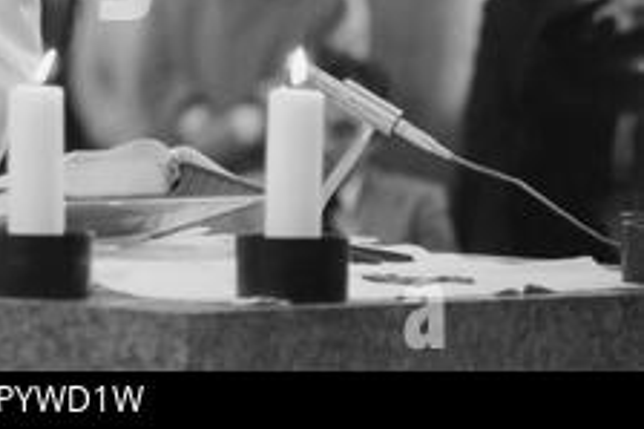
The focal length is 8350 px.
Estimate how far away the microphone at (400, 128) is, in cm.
839.8
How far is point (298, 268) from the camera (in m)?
7.766
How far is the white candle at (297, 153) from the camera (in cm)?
777.3
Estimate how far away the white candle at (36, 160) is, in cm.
780.5
